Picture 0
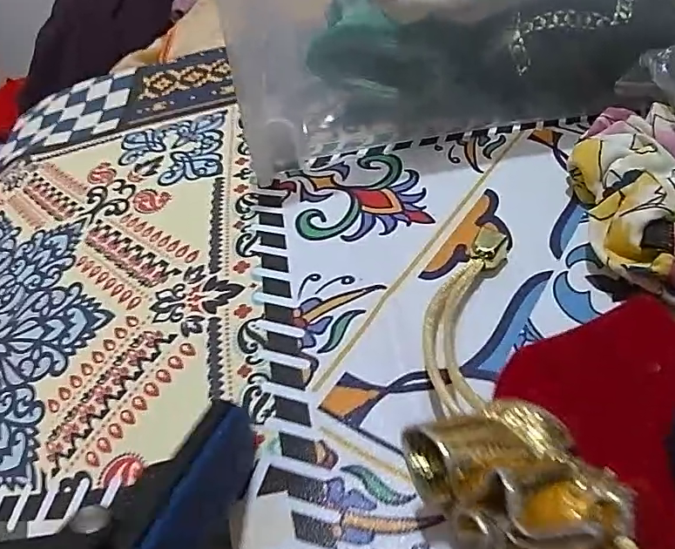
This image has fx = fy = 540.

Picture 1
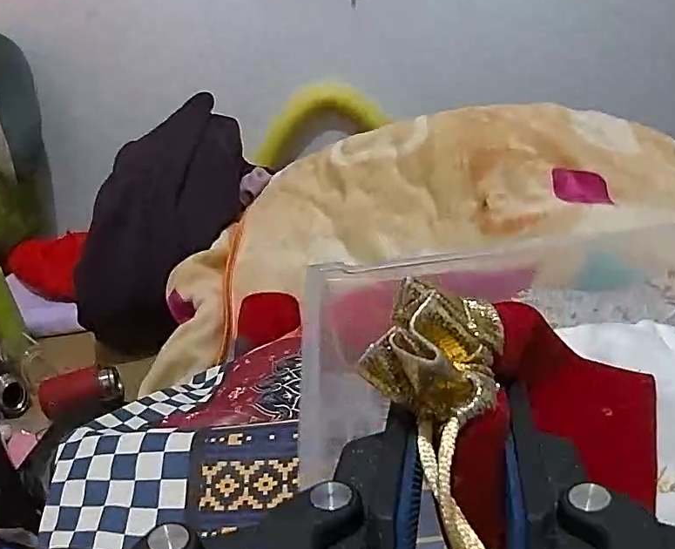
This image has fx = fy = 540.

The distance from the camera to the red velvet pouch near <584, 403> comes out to 110 millimeters.
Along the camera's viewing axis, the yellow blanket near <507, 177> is 686 millimeters out.
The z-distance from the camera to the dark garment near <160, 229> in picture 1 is 729 millimeters.
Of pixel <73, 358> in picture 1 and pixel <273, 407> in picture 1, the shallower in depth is pixel <273, 407> in picture 1.
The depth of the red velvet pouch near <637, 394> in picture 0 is 105 millimeters.
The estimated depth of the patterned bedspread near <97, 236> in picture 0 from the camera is 187 millimeters.
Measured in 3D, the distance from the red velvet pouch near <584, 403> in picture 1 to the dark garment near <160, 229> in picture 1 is 698 millimeters.
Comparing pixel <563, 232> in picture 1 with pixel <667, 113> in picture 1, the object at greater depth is pixel <667, 113> in picture 1.
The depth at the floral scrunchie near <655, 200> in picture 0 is 126 millimeters.
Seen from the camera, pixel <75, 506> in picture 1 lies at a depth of 222 millimeters.
